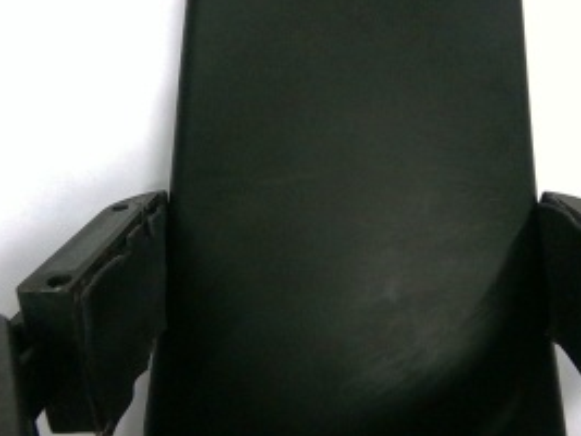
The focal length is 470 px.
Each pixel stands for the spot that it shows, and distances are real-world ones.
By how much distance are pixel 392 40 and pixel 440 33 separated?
0.034ft

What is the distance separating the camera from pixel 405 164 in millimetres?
93

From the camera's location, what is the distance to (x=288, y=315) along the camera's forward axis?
0.09 m

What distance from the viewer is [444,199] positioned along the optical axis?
0.09 meters

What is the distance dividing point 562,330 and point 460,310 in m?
0.02

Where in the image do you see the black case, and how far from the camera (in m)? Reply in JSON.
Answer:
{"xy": [351, 107], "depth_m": 0.096}

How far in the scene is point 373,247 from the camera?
0.297ft

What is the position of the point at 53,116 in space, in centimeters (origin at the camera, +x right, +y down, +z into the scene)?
(-5.6, -2.4, 11.2)

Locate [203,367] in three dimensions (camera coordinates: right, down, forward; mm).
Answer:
(-16, 28, 90)

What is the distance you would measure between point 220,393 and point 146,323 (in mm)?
19

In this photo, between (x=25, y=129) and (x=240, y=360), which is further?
(x=25, y=129)

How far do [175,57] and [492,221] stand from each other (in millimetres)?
74

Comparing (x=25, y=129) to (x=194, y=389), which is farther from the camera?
(x=25, y=129)

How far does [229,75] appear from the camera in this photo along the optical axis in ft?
0.32

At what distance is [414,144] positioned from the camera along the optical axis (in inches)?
3.68

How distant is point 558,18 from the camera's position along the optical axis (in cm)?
11.6

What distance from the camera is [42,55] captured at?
0.379 ft
